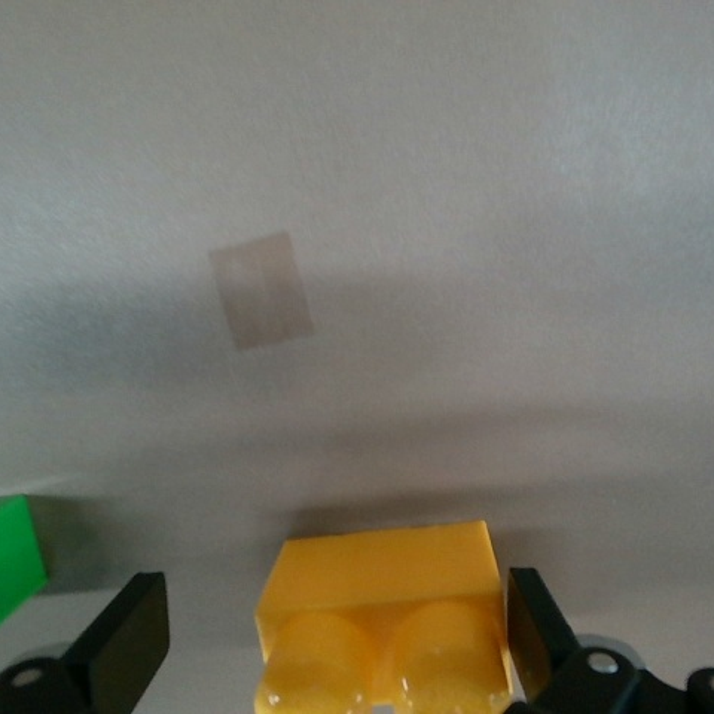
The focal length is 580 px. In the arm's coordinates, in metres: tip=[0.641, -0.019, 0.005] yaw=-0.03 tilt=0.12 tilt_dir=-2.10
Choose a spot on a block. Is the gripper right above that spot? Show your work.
Block: at (386, 594)
Going straight down, the gripper lands at: (340, 581)
Gap right in the image: about 0.014 m
Gap up in the image: about 0.007 m (as if seen from straight overhead; perspective puts the point's pixel below the landing spot)
Image right, in the arm's axes = (cos(yaw), sin(yaw)) = (cos(-0.03), sin(-0.03)) = (1.000, -0.030)
Image up, in the arm's axes = (-sin(yaw), cos(yaw)) = (0.030, 1.000)
Move = gap right * image right + gap up * image up = 0.014 * (1.000, -0.030) + 0.007 * (0.030, 1.000) = (0.014, 0.007) m
New position = tip + move = (0.641, -0.019) + (0.014, 0.007) = (0.655, -0.012) m
Length of the move = sqrt(0.014^2 + 0.007^2) = 0.016 m
Lined up (within 0.02 m)? 0.016 < 0.02, so yes
